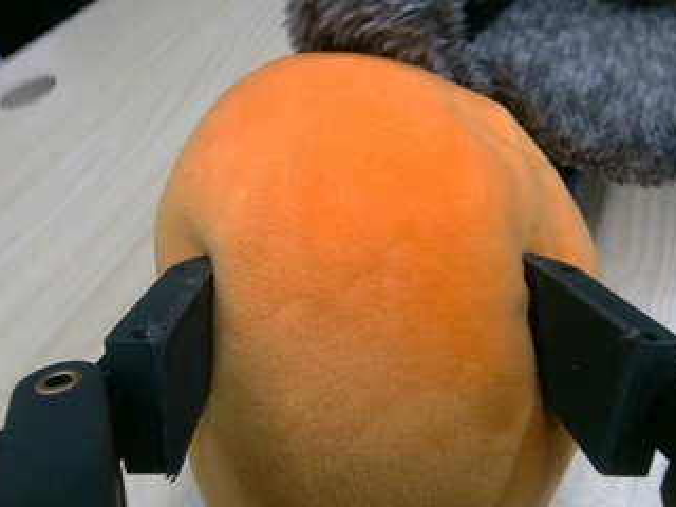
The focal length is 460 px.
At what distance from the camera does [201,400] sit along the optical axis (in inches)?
3.19

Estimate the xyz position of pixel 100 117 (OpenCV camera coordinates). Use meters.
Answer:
(-0.176, -0.101, 0.333)

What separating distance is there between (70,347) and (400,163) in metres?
0.187

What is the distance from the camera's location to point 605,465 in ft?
0.236

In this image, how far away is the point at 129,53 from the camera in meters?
0.396

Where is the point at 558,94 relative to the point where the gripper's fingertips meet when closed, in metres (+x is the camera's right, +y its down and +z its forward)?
(0.056, -0.053, 0.019)

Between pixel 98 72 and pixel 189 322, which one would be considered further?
pixel 98 72

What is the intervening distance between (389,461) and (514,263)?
0.139 ft

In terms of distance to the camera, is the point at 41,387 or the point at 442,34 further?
the point at 442,34

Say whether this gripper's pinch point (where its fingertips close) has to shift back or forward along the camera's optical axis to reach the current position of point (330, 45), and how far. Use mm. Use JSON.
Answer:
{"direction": "forward", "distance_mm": 21}

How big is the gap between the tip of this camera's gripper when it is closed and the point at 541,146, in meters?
0.074

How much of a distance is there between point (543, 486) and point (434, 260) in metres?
0.048

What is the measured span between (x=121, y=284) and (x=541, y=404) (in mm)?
200

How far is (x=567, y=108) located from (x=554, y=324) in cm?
8.0

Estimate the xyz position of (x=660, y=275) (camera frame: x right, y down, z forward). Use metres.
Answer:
(0.125, 0.009, 0.180)

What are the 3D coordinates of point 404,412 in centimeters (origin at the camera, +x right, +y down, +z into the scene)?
(1.1, 2.7, 7.8)

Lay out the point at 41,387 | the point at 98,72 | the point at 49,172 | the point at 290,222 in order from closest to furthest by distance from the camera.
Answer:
the point at 41,387 < the point at 290,222 < the point at 49,172 < the point at 98,72

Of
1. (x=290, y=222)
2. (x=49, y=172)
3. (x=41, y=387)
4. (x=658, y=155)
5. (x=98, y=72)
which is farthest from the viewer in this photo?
(x=98, y=72)

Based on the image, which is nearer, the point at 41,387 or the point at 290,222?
the point at 41,387

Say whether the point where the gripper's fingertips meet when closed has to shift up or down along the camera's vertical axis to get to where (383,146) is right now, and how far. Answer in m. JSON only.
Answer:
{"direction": "up", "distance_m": 0.027}

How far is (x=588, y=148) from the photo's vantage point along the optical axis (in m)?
0.135

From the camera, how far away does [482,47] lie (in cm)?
13.8

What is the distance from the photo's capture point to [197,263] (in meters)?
0.088

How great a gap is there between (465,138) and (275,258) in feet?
0.140

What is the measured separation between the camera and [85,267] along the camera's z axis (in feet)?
0.770

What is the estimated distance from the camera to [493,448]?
8.0 cm

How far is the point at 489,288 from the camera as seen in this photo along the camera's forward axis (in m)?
0.083
